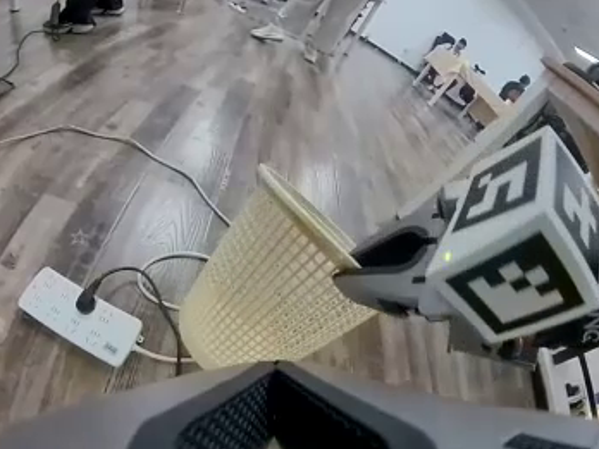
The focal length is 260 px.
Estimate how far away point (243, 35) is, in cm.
160.3
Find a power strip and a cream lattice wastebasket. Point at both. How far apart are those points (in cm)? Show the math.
Power strip: pixel (107, 332), depth ≈ 38.5 cm
Cream lattice wastebasket: pixel (264, 298), depth ≈ 25.2 cm
Difference across the image ≈ 29.7 cm
Depth difference = 38.5 − 25.2 = 13.3 cm
Total distance = √(difference across the image² + depth difference²) = √(29.7² + 13.3²) = 32.5 cm
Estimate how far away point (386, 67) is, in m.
3.299
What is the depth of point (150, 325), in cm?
44.6
